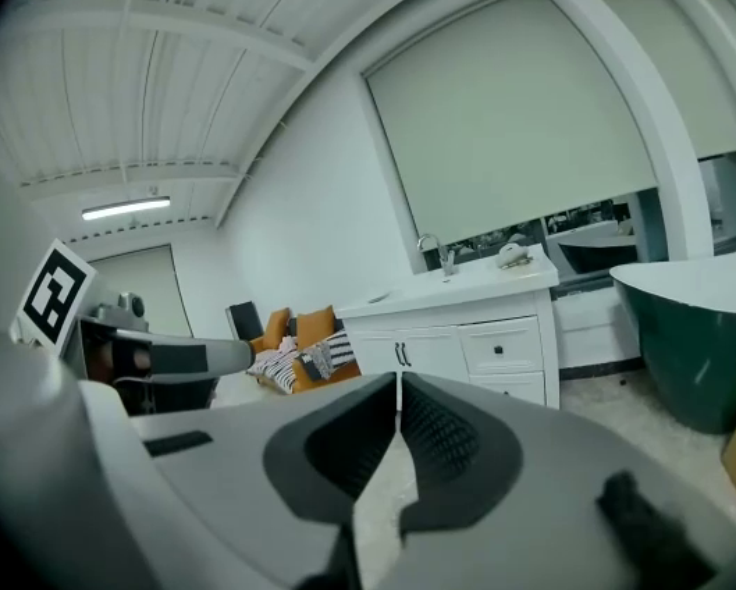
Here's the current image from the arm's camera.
> Hey, which is nearer the camera, the point at (233,295) or the cabinet seen at (457,348)? Answer in JSON.
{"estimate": "cabinet seen at (457,348)"}
> For this photo, is the point at (490,337) or the point at (514,196) closer to the camera? Answer in JSON.
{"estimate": "point at (490,337)"}
> How much is the distance from the point at (283,153) to the cabinet seen at (457,348) in meters? Answer in JSON.
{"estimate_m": 2.487}
